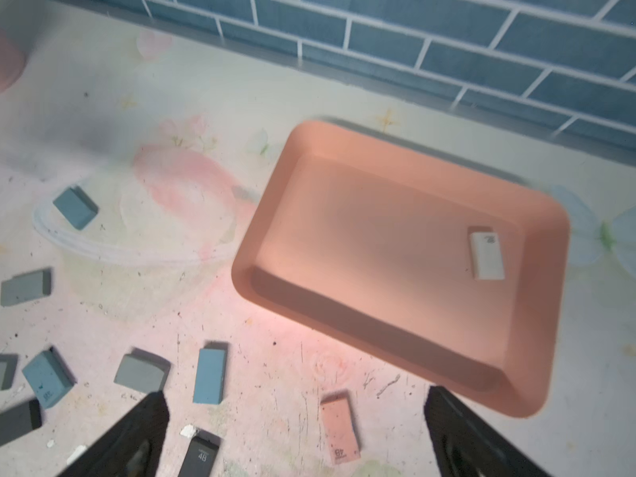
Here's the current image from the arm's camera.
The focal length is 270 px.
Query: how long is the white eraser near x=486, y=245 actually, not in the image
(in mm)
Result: 46 mm end to end.
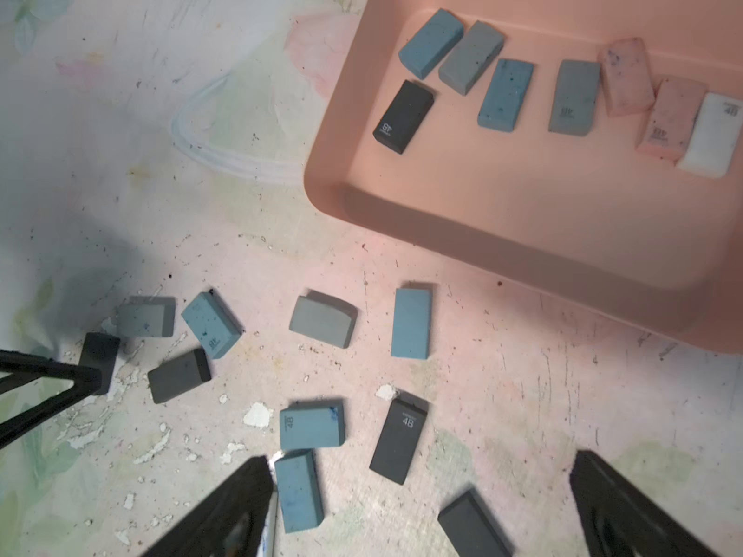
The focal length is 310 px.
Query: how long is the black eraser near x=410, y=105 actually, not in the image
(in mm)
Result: 50 mm end to end.
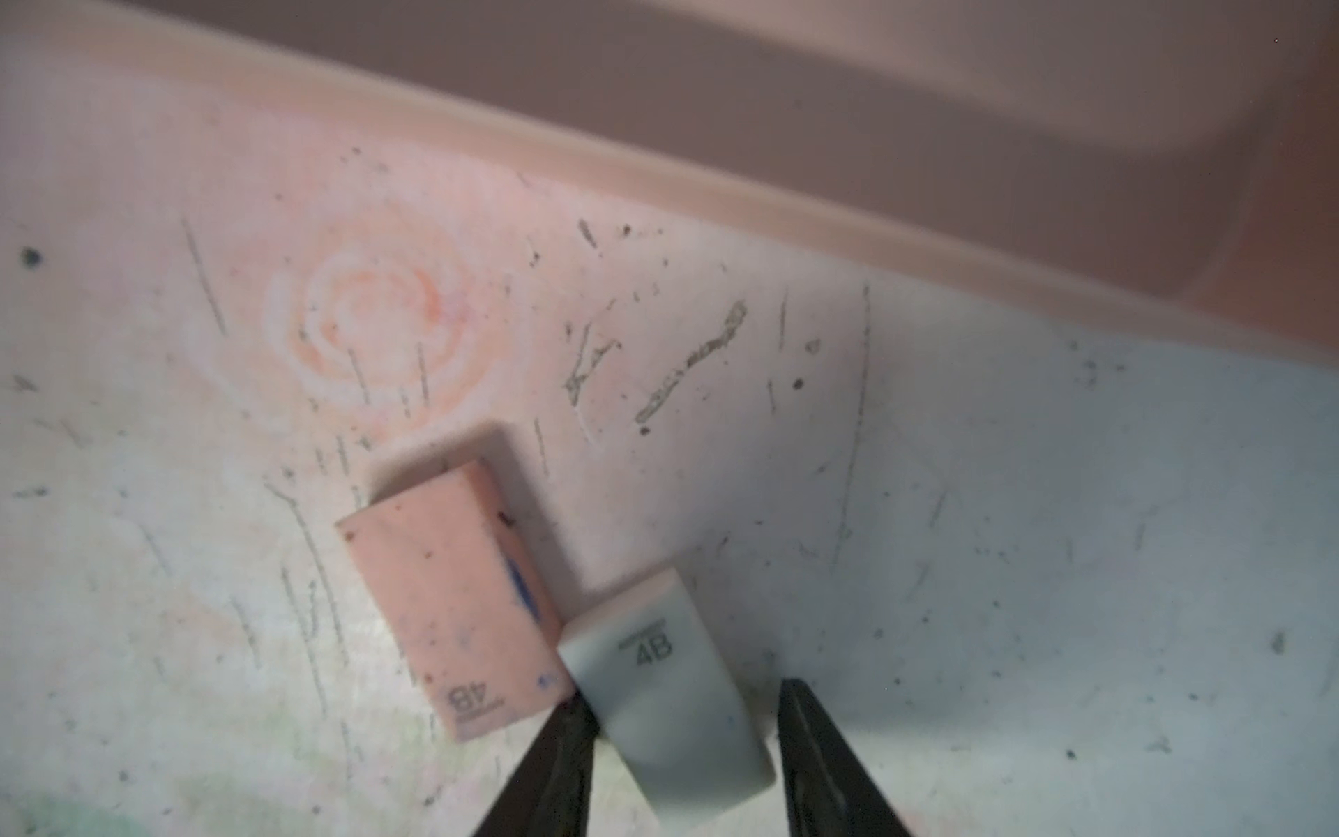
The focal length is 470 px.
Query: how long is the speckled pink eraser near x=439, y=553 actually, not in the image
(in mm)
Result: 44 mm end to end.
